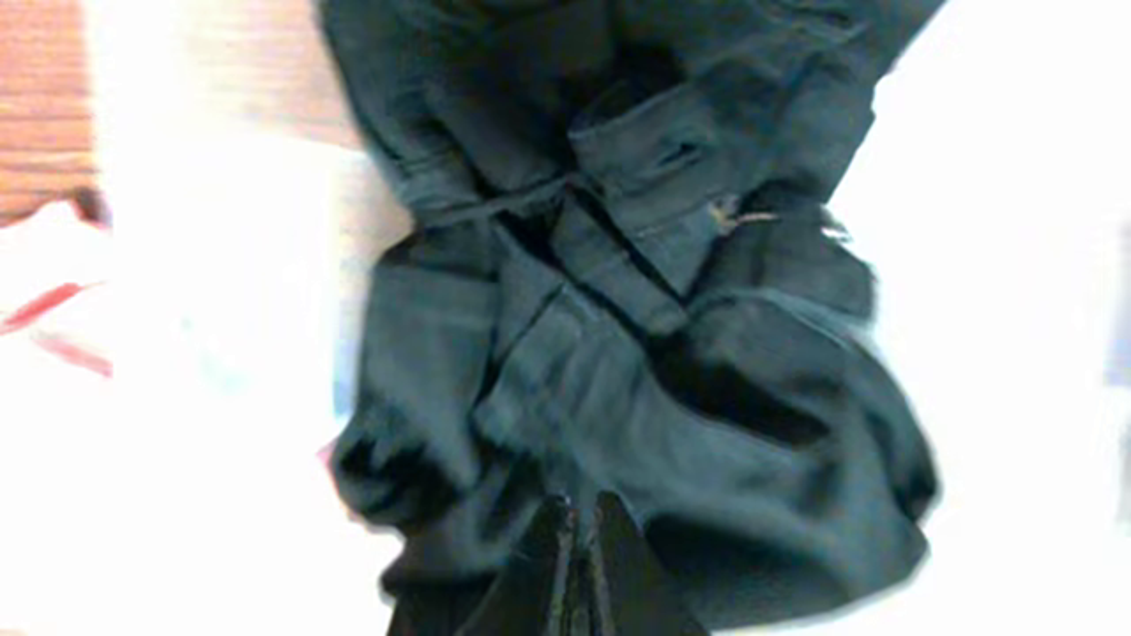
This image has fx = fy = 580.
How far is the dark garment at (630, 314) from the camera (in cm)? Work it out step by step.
Actual size ≈ 16.8 cm
Endpoints: (368, 314), (870, 314)
Size in pixels = 870 − 368 = 502 px
Distance = focal length × actual size / size in pixels = 580 × 16.8 / 502 = 19.4 cm
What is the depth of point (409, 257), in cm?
18.8
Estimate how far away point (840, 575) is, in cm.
19.8
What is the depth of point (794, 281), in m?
0.186
